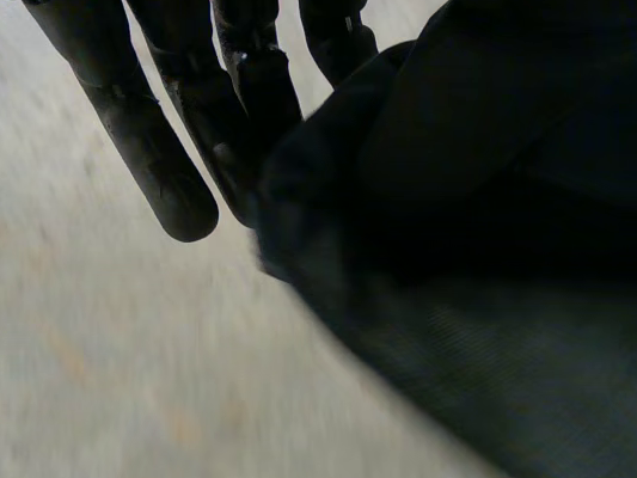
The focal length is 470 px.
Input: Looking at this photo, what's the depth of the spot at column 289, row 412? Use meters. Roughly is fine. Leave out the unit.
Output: 0.48
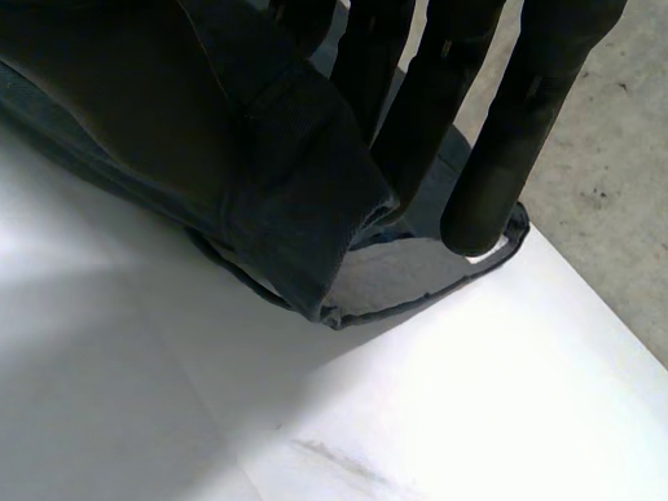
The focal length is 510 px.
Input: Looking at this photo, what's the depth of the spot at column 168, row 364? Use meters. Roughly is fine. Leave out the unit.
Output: 0.25
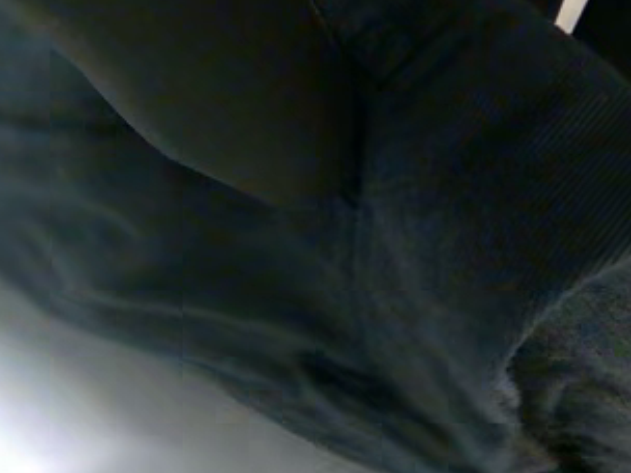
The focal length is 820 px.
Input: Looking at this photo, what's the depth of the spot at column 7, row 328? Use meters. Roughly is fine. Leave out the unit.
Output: 0.32
